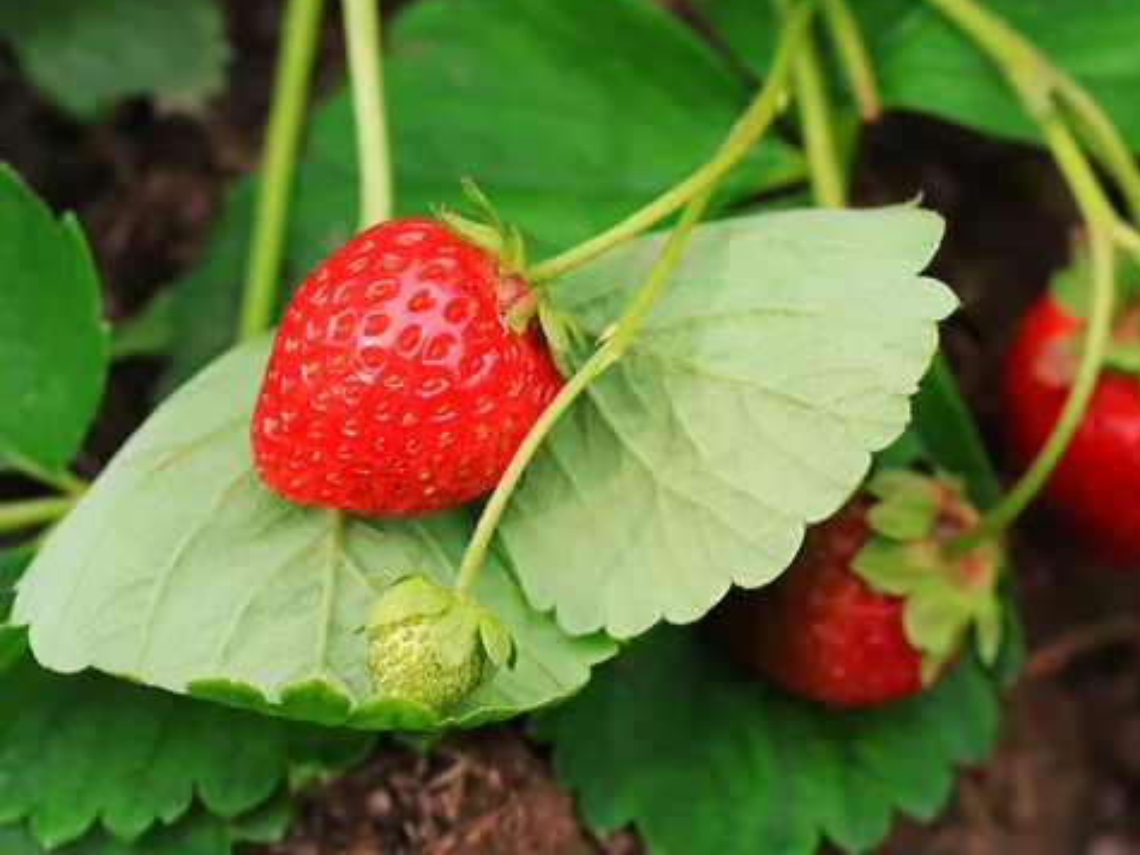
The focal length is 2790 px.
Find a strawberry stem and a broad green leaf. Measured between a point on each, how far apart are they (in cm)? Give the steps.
Strawberry stem: pixel (632, 313), depth ~ 26.0 cm
Broad green leaf: pixel (502, 126), depth ~ 32.0 cm
Difference in the image plane ~ 2.8 cm
Depth difference = 32.0 - 26.0 = 6.0 cm
Straight-line distance = sqrt(difference in the image plane**2 + depth difference**2) = sqrt(2.8**2 + 6.0**2) = 6.6 cm
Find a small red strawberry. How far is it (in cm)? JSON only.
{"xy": [402, 375], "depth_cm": 25.3}
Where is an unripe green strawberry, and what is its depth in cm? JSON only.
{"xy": [433, 644], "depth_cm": 24.4}
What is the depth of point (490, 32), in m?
0.325
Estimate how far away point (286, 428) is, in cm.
25.8
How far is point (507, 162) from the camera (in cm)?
31.7
